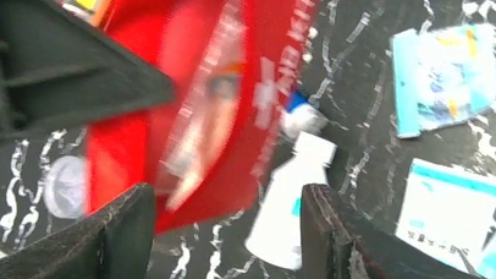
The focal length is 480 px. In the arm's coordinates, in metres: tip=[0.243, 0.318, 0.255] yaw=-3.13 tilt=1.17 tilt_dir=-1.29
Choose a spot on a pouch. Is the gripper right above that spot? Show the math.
Pouch: at (203, 48)
Going straight down, the gripper lands at: (404, 219)
Error right in the picture ≈ -0.054 m
Error up in the picture ≈ 0.081 m
Picture right, in the arm's axes = (cos(yaw), sin(yaw)) = (cos(-3.13), sin(-3.13)) = (-1.000, -0.012)
Picture up, in the arm's axes = (-sin(yaw), cos(yaw)) = (0.012, -1.000)
Move = error right * picture right + error up * picture up = -0.054 * (-1.000, -0.012) + 0.081 * (0.012, -1.000) = (0.055, -0.080) m
Target = tip + move = (0.243, 0.318) + (0.055, -0.080) = (0.298, 0.238) m
Length of the move = sqrt(0.055^2 + (-0.080)^2) = 0.097 m
Lined up (within 0.02 m)? 0.097 >= 0.02, so no
